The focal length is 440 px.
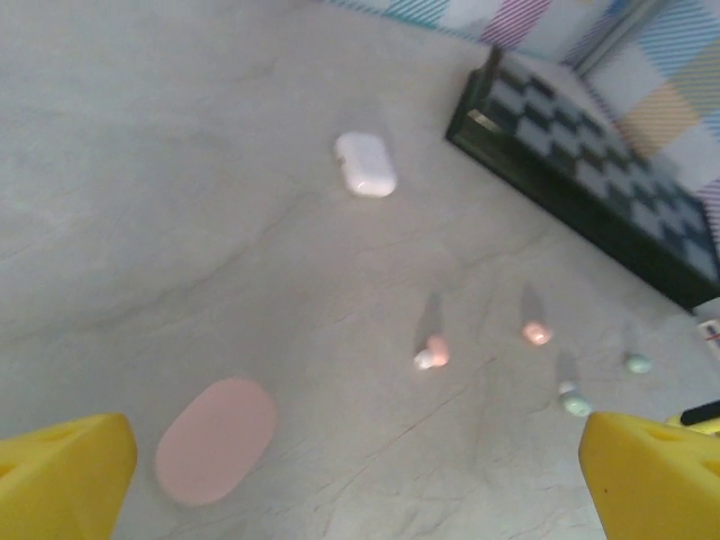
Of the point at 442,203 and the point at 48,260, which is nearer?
the point at 48,260

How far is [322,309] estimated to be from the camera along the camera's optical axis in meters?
0.29

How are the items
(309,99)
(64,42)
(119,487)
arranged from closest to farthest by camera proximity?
(119,487), (64,42), (309,99)

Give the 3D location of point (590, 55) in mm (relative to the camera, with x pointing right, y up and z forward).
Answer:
(416, 379, 768)

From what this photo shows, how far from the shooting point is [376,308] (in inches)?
12.08

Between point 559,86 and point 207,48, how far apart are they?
559mm

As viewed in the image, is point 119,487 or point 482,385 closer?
point 119,487

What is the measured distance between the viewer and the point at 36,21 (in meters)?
0.30

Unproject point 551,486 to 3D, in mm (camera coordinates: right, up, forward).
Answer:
(134, -146, 297)

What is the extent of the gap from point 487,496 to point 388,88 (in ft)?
1.25

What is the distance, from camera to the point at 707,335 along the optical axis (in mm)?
489

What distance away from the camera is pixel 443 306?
336 millimetres

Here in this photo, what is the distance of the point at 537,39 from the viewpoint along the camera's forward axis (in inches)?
28.01

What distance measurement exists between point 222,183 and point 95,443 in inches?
9.57

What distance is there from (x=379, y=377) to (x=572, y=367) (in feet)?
0.61

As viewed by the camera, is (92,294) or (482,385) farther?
(482,385)

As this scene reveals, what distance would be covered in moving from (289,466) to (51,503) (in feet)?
0.58

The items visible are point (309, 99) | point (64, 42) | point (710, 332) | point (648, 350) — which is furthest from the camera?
point (710, 332)

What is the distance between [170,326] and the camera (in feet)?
0.78

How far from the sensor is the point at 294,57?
412 mm

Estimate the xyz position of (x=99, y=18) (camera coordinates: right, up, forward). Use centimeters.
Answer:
(-19.2, 19.1, 33.0)

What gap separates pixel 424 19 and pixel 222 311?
0.53 meters

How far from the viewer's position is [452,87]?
20.60 inches
